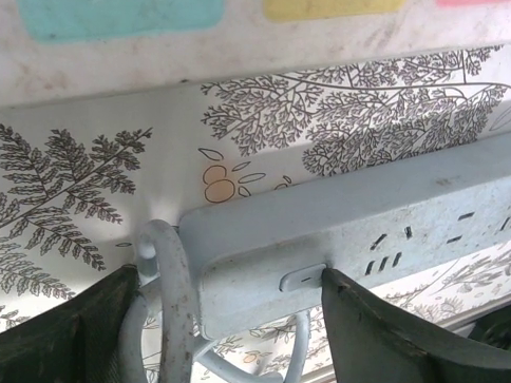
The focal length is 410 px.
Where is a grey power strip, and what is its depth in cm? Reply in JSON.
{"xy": [364, 232], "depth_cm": 14.3}
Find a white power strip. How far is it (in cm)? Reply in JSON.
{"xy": [100, 53], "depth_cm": 7.2}
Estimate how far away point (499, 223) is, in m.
0.17
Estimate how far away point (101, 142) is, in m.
0.12
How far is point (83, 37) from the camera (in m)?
0.07
